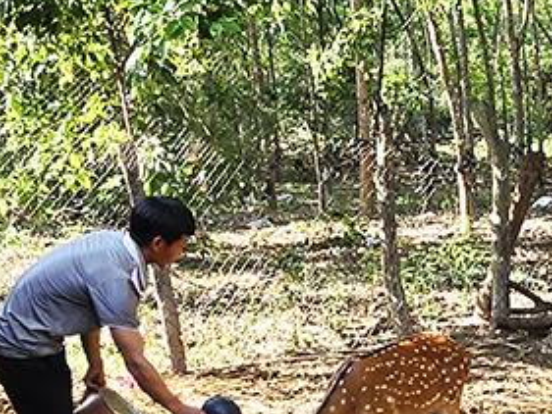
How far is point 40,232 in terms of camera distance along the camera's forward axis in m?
11.4

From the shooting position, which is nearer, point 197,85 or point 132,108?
point 132,108

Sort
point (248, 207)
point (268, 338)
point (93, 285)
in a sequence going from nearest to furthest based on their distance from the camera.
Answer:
1. point (93, 285)
2. point (268, 338)
3. point (248, 207)

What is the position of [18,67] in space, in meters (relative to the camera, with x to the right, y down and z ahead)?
(-1.69, -0.92, 7.59)

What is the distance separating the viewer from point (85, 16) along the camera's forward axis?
7.42 m

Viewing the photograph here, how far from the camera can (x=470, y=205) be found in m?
17.2

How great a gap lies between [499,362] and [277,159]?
1361 centimetres

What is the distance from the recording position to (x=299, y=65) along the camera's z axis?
2426cm

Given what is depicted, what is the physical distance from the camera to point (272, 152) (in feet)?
68.4

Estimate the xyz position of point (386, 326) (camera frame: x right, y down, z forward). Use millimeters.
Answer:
(993, 1083, 9786)

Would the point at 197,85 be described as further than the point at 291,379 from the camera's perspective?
Yes

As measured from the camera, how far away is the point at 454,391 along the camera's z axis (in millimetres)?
5683

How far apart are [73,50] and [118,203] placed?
3.92 m

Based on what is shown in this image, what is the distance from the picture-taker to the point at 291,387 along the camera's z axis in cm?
795

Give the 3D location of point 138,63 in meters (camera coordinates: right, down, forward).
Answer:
(-0.77, -0.82, 6.41)

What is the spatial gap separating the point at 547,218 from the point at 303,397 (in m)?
11.6

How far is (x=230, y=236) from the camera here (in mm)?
17469

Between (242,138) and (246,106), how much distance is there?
49.0 inches

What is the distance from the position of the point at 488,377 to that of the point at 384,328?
6.00 feet

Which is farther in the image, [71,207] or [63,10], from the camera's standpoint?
[71,207]

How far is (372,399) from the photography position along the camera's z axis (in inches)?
209

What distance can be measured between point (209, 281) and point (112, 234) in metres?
8.10

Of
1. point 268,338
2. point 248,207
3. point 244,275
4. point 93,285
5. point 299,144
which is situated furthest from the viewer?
point 299,144
